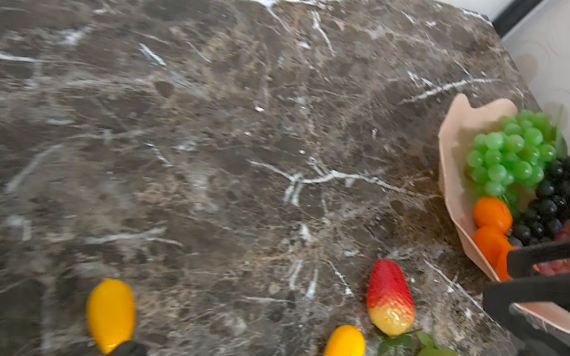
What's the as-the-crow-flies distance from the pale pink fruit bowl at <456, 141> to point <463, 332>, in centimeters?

20 cm

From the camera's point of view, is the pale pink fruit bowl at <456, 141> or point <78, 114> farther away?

the pale pink fruit bowl at <456, 141>

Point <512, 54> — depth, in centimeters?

72 cm

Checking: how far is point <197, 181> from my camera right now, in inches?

12 in

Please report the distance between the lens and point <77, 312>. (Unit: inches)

10 in

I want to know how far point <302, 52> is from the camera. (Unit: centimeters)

43 cm

